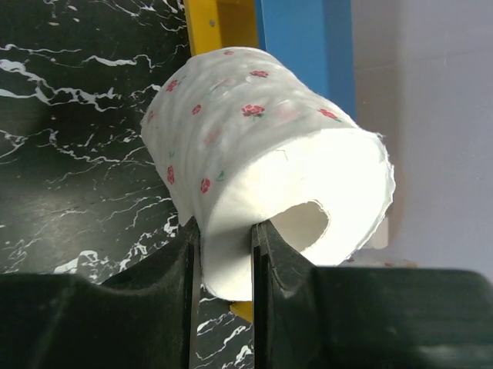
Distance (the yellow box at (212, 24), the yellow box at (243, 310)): 45.2 centimetres
